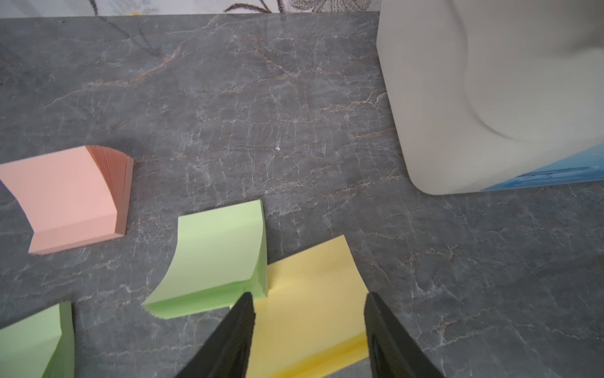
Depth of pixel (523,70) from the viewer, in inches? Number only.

3

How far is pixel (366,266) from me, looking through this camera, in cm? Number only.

18

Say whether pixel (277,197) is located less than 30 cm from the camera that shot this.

Yes.

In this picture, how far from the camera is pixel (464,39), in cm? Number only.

10

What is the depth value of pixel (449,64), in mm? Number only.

117

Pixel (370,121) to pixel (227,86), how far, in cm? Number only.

18

